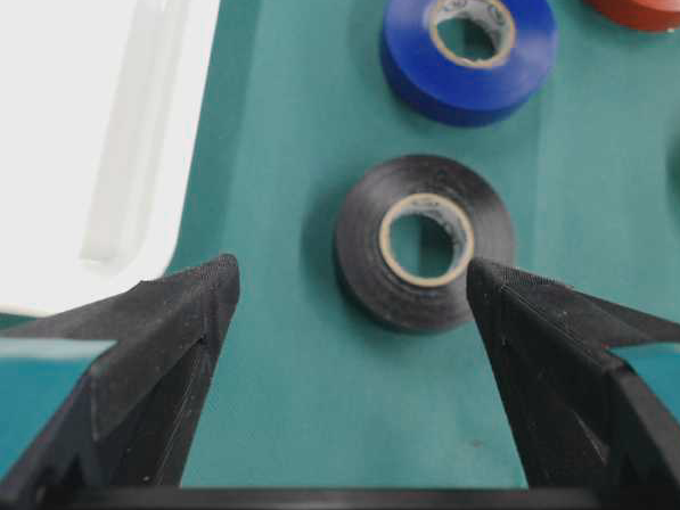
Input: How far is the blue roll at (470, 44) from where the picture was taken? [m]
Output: 0.325 meters
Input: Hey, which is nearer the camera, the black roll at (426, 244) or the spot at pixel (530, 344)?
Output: the spot at pixel (530, 344)
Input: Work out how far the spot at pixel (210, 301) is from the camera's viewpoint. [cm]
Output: 14.1 centimeters
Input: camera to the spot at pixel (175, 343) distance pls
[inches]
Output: 4.8 inches
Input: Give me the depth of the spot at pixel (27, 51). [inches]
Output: 11.5 inches
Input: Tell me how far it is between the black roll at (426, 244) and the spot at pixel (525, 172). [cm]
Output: 5.6 centimeters
